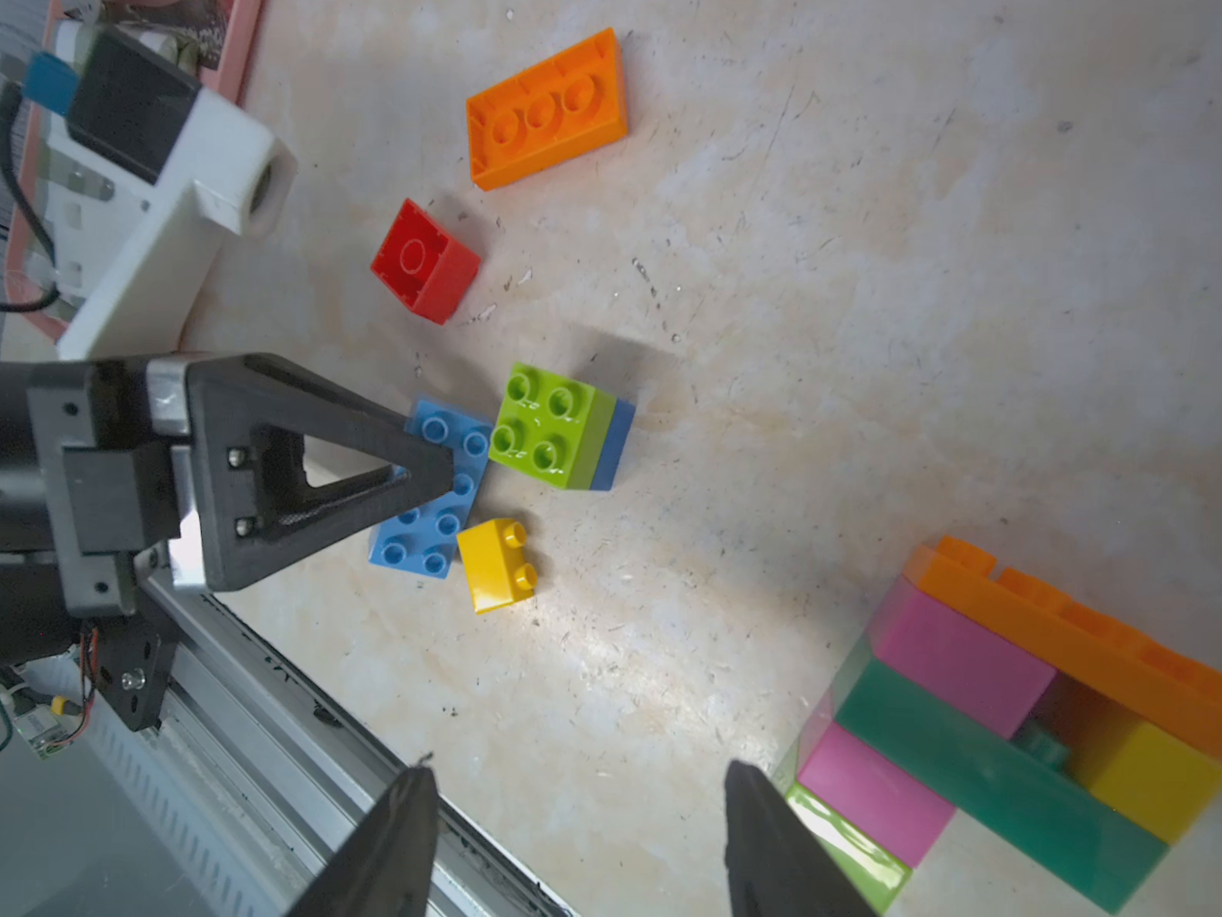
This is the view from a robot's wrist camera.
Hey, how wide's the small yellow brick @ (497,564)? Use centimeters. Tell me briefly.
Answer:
Best guess: 2.4 centimetres.
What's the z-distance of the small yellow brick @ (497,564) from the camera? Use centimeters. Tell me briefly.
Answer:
19.8 centimetres from the camera.
